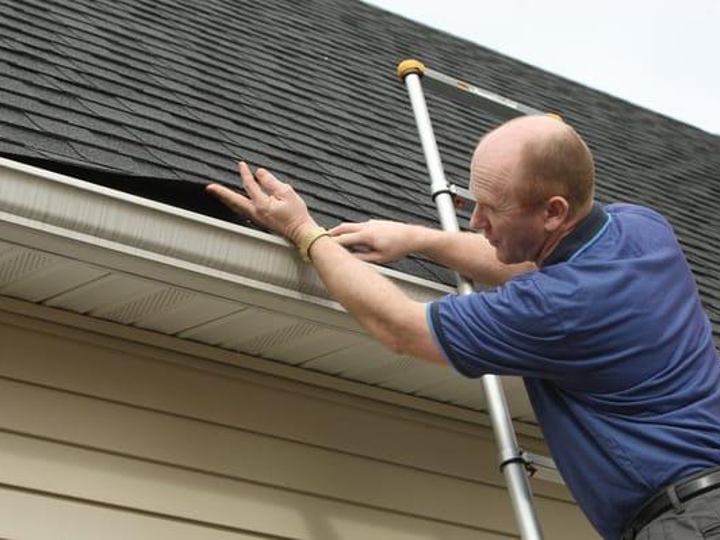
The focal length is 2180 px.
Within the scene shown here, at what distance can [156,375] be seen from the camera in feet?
20.7

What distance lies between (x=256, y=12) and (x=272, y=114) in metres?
3.05

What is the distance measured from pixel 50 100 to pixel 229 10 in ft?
14.4

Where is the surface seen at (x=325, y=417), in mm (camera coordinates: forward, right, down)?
(6768, -107, 458)

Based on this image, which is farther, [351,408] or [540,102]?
[540,102]

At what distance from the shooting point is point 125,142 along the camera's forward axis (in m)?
6.60

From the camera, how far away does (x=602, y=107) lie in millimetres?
14572

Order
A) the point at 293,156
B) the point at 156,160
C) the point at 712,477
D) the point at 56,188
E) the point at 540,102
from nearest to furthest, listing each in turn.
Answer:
the point at 712,477 → the point at 56,188 → the point at 156,160 → the point at 293,156 → the point at 540,102

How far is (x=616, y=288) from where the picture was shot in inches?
192

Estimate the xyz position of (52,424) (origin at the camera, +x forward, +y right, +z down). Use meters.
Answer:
(5.84, -0.83, 0.41)

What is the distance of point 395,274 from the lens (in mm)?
6229

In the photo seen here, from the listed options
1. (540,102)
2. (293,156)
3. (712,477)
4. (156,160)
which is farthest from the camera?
(540,102)

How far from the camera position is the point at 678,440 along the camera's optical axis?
473 centimetres

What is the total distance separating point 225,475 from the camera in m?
6.25

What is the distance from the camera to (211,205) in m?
6.10

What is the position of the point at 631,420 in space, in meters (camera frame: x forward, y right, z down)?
(4.82, 0.60, 0.33)

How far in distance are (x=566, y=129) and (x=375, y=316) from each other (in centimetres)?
65

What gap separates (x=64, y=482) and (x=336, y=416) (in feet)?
4.21

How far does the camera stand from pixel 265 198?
5895 millimetres

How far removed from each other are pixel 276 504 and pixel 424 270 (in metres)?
0.93

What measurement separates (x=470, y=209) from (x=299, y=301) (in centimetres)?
212

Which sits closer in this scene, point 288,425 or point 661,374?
point 661,374

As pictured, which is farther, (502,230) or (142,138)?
(142,138)
